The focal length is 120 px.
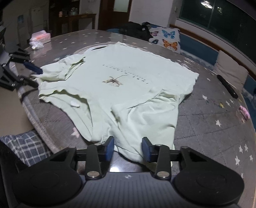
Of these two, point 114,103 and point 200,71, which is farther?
point 200,71

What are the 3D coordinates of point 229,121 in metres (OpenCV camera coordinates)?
(0.294, 0.031, 0.248)

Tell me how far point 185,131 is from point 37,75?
37.7 centimetres

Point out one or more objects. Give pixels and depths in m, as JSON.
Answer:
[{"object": "black remote", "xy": [227, 86], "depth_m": 0.398}, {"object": "pink tissue box", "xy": [40, 36], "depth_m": 0.429}]

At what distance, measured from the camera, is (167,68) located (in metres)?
0.379

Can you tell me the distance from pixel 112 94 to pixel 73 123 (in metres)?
0.099

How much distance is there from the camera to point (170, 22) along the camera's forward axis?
168.9 cm

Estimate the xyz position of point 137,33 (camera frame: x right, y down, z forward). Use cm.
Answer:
(12.8, -110.8, 141.7)

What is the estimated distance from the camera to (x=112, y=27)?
2.310 m

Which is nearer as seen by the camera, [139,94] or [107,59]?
[139,94]

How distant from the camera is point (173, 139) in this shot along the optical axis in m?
0.152

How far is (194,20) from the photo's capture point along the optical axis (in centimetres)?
168.9

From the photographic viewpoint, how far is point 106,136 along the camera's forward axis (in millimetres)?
158

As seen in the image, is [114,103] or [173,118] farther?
[114,103]

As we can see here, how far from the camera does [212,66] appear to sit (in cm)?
140.7

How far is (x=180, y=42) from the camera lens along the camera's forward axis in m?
1.520

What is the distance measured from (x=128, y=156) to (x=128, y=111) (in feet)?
0.266

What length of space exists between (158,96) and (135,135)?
0.119 meters
